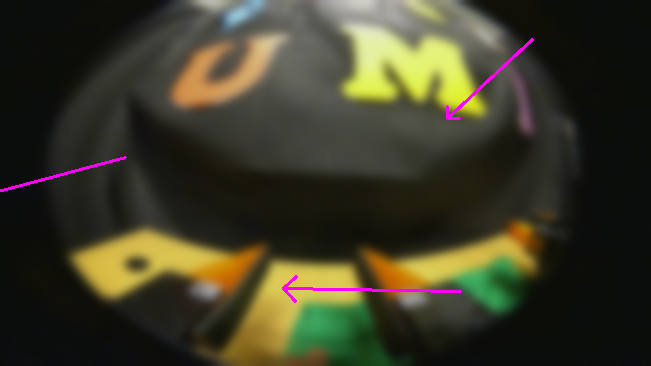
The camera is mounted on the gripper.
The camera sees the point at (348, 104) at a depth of 24.6 cm.
